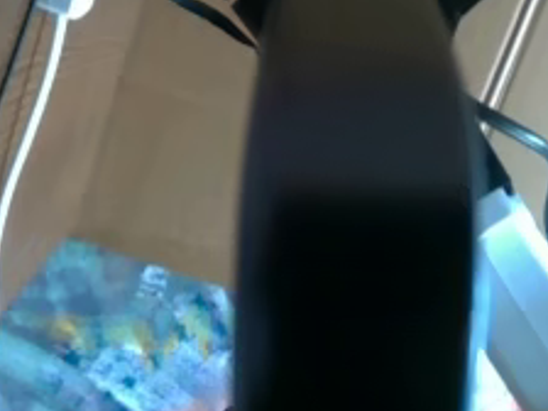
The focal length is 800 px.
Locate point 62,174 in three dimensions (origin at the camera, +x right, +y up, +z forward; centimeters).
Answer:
(-21.4, 3.2, 80.8)

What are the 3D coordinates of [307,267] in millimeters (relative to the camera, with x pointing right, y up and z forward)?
(2, -4, 51)

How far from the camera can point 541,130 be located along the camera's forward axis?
970mm

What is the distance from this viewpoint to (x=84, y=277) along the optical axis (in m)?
1.03

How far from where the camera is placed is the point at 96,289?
1.03 m

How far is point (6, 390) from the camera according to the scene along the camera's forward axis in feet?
3.50

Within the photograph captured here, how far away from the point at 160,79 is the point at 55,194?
0.22 m

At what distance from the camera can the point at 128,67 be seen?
3.111ft

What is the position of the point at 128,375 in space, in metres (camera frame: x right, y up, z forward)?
(-0.192, -0.223, 1.063)

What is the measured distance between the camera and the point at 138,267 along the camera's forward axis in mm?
1025

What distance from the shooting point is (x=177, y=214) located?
3.297ft

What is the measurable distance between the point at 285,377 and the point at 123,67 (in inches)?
36.47

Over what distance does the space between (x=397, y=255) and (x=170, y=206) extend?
3.153 feet

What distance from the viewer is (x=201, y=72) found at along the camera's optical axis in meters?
0.95

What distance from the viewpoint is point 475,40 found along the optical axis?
93.9cm
